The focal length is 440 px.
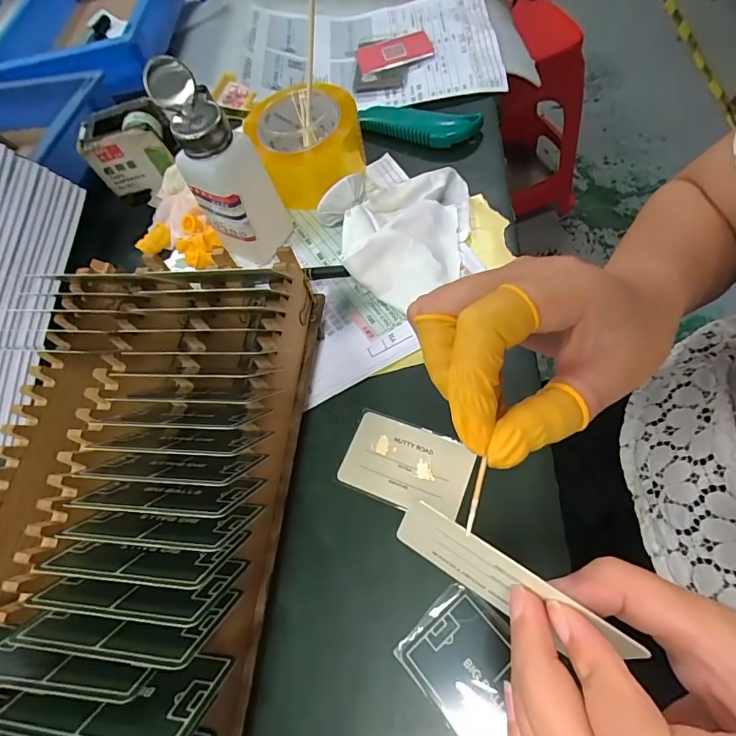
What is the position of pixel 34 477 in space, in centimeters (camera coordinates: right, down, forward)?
(-21.5, 7.1, 28.5)

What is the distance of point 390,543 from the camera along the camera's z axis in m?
0.285

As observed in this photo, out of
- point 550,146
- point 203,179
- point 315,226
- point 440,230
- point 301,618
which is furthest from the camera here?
point 550,146

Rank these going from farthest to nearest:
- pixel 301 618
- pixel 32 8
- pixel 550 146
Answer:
pixel 550 146 → pixel 32 8 → pixel 301 618

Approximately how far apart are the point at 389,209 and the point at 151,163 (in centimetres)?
24.5

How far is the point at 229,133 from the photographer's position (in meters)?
0.328

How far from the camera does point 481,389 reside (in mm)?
159

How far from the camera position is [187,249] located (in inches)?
16.87

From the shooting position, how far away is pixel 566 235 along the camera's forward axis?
1284 millimetres

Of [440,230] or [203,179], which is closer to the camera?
[203,179]

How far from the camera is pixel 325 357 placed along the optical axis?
355 mm

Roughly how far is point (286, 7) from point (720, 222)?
1.861 feet

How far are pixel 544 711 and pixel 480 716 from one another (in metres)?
0.141

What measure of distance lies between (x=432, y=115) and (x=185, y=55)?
43.7 cm

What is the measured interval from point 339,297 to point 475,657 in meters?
0.273

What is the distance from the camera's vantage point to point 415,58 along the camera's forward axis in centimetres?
49.8

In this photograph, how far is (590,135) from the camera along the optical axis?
140.1 cm

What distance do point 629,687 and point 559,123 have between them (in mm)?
1701

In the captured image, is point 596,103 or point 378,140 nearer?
point 378,140

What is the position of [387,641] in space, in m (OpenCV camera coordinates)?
(0.012, 0.160, 0.260)

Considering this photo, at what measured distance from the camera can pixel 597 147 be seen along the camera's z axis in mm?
1383

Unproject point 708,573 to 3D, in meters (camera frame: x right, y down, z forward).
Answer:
(0.240, 0.145, 0.313)

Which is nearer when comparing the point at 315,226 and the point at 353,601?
the point at 353,601
